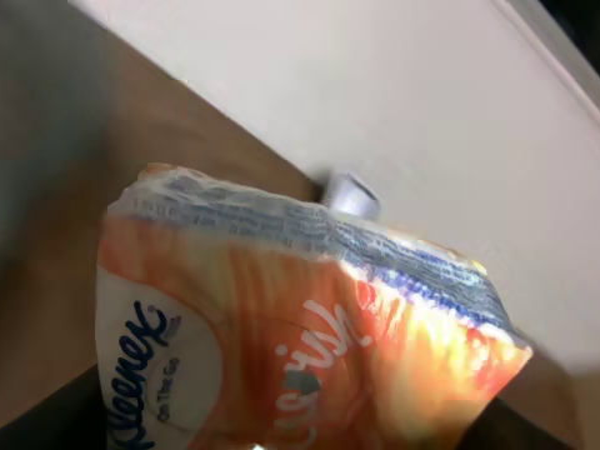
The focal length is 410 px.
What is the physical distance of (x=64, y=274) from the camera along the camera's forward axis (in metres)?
0.390

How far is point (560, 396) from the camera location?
3.028 feet

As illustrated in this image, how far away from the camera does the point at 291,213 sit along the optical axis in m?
0.070

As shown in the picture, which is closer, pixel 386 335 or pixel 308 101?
pixel 386 335

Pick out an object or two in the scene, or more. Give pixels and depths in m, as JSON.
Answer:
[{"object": "orange Kleenex pack", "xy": [293, 338], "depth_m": 0.062}]

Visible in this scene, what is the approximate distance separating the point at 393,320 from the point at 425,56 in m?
0.521

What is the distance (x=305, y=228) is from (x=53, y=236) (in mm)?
417

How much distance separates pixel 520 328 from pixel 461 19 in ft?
2.285

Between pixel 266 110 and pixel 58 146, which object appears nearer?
pixel 58 146

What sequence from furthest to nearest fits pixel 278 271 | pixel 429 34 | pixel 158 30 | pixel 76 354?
pixel 158 30 > pixel 429 34 > pixel 76 354 > pixel 278 271

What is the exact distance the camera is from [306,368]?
2.53 inches

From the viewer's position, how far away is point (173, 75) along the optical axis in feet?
1.941

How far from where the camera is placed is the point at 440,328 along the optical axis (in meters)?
0.064

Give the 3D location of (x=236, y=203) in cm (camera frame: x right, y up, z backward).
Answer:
(-1.1, 0.4, -6.8)

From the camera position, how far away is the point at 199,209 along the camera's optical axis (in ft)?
0.208

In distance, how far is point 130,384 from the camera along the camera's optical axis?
6.5cm

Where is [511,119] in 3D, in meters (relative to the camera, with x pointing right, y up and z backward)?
(0.278, 0.139, -0.554)

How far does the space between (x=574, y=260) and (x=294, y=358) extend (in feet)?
2.673
